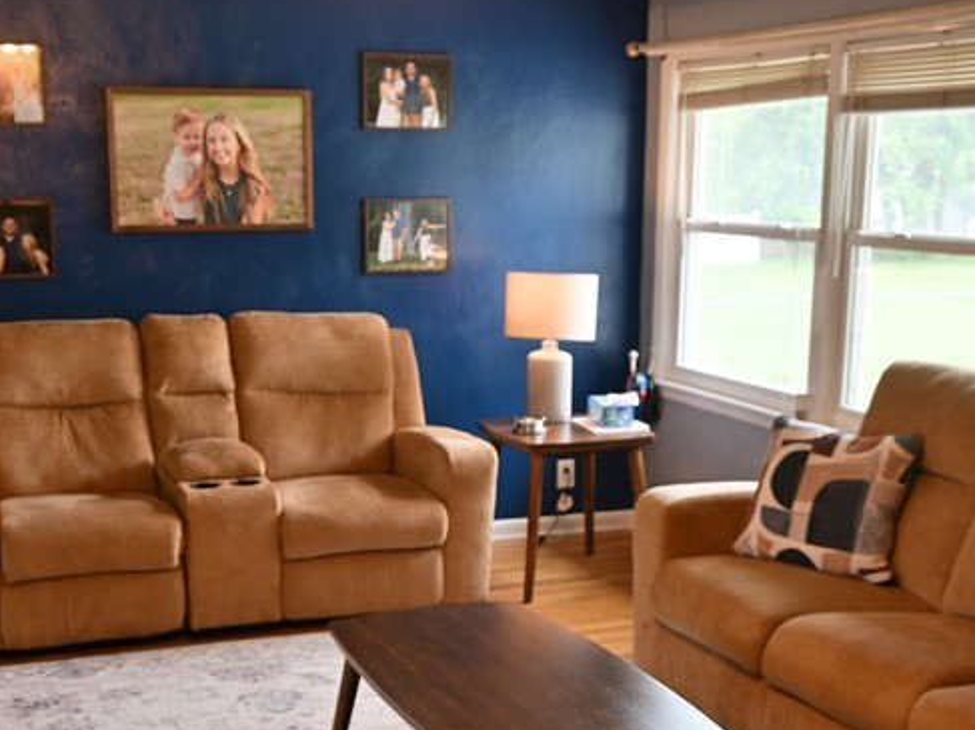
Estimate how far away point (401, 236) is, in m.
6.008
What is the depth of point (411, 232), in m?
6.008
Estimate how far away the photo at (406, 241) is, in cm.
601.9
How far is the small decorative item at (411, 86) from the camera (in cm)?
588.4
